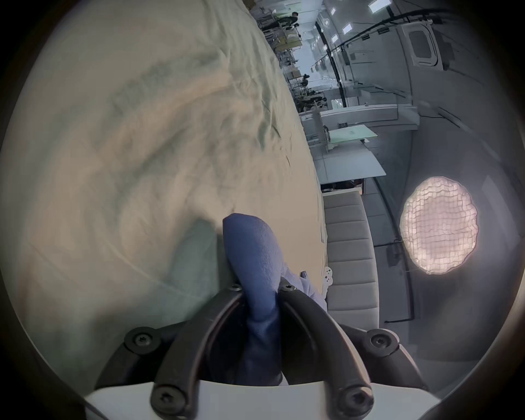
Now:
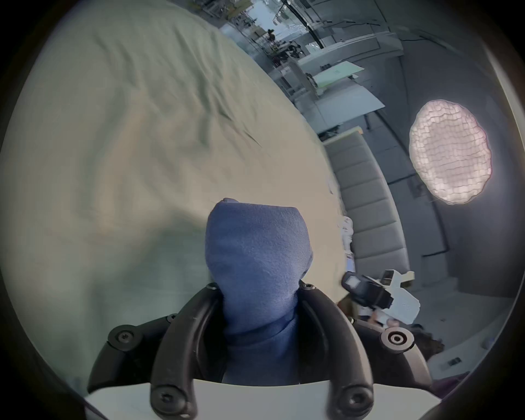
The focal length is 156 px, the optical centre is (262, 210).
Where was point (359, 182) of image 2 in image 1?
[347, 238]
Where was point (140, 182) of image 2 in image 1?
[172, 113]
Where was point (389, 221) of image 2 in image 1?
[368, 280]
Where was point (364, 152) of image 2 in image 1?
[359, 211]
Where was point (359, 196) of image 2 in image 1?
[344, 251]
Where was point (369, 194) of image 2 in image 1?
[354, 251]
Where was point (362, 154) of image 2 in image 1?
[356, 212]
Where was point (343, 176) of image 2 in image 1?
[333, 228]
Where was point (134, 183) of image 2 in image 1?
[165, 109]
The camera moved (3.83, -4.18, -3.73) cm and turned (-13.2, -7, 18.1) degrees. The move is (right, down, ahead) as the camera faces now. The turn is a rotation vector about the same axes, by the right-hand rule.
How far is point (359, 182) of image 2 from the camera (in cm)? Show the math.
Same point in image 1: (347, 238)
Lens distortion: too large to triangulate
Estimated depth ≈ 94.8 cm
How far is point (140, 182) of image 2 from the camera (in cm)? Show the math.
Same point in image 1: (172, 113)
Lens distortion: too large to triangulate
Estimated depth ≈ 11.9 cm
